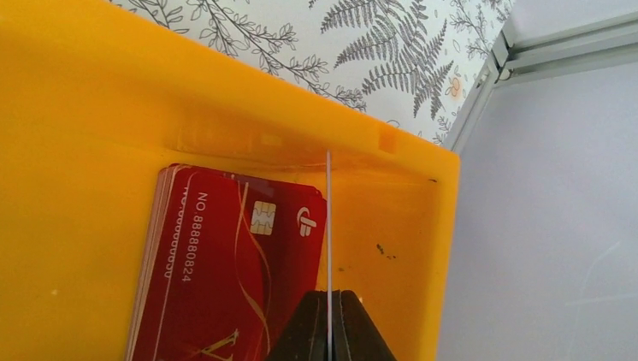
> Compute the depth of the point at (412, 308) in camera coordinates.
approximately 10.8 cm
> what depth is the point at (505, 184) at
approximately 28.3 cm
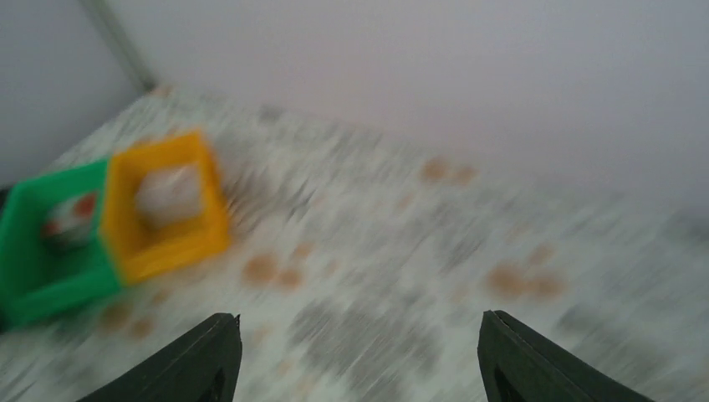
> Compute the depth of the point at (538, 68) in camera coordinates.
approximately 36.9 cm
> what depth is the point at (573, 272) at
approximately 37.8 cm
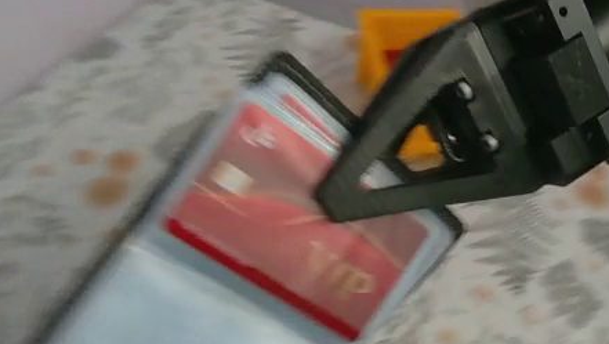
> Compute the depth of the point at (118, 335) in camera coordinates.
approximately 20.8 cm
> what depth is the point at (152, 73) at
approximately 70.7 cm
